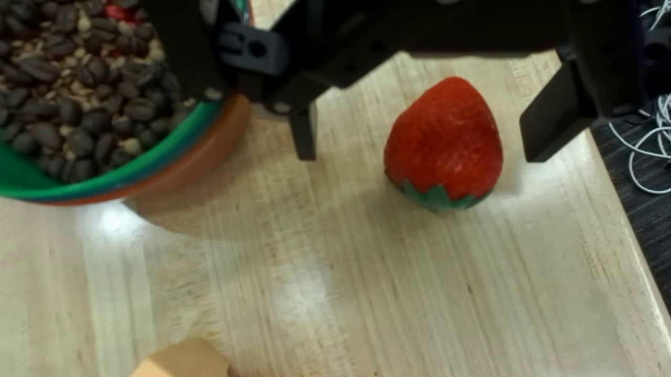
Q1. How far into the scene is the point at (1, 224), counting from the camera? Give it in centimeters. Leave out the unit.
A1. 19

